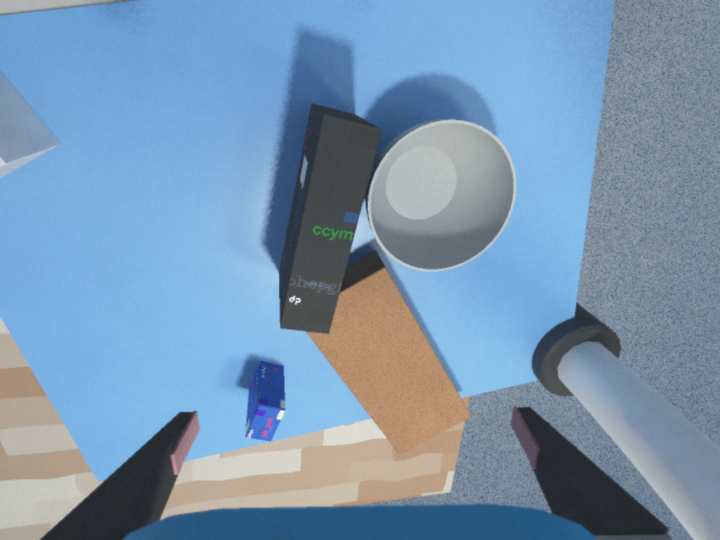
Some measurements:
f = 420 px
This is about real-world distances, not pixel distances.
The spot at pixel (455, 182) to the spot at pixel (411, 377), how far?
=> 17 cm
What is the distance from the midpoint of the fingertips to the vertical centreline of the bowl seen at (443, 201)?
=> 9 cm
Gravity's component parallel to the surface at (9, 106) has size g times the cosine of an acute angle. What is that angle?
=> 0°
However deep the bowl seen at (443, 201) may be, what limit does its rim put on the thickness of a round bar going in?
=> 10 cm
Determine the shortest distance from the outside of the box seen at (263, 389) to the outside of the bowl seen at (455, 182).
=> 15 cm
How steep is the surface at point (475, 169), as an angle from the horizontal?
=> 54°
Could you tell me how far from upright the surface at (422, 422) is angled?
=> 90°
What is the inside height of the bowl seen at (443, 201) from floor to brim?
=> 5 cm
